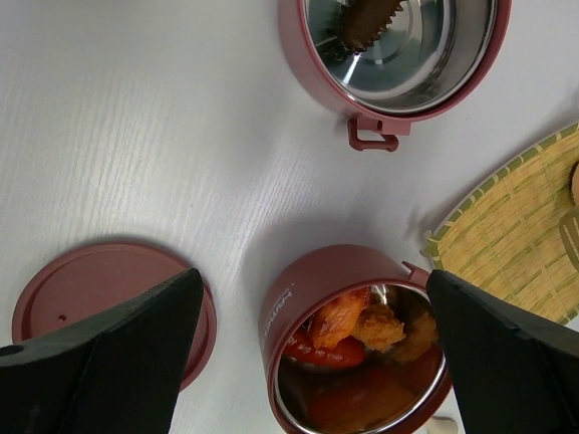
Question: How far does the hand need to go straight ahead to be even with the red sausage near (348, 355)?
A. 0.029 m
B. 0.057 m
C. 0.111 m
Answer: B. 0.057 m

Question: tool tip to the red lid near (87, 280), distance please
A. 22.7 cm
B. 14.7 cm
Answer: A. 22.7 cm

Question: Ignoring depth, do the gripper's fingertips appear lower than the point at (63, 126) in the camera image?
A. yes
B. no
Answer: A. yes

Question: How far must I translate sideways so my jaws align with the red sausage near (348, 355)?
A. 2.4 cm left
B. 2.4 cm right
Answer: B. 2.4 cm right

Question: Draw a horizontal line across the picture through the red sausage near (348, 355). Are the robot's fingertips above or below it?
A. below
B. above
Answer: B. above

